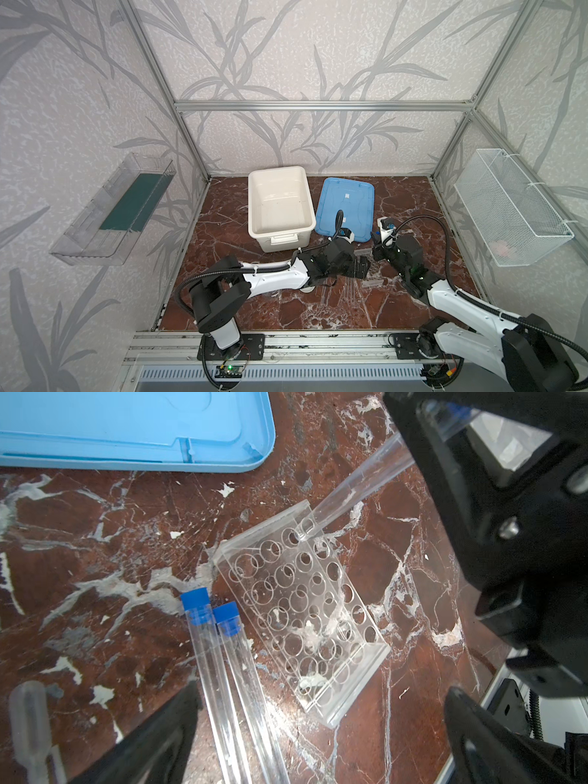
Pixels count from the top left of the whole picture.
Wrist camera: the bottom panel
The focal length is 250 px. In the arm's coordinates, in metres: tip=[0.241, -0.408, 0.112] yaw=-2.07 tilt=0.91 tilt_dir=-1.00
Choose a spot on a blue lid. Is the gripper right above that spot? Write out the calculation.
Blue lid: at (118, 402)
Where the gripper would land: (241, 676)
Error right in the image ≈ -0.099 m
Error up in the image ≈ 0.163 m
Image right, in the arm's axes = (cos(yaw), sin(yaw)) = (cos(-2.07), sin(-2.07)) = (-0.479, -0.878)
Image up, in the arm's axes = (-sin(yaw), cos(yaw)) = (0.878, -0.479)
Move = error right × image right + error up × image up = -0.099 × (-0.479, -0.878) + 0.163 × (0.878, -0.479) = (0.191, 0.009) m
Goal = tip + move = (0.241, -0.408) + (0.191, 0.009) = (0.432, -0.399) m
Distance to move = √(0.191² + 0.009²) = 0.191 m
Lined up (within 0.02 m)? 0.191 ≥ 0.02, so no
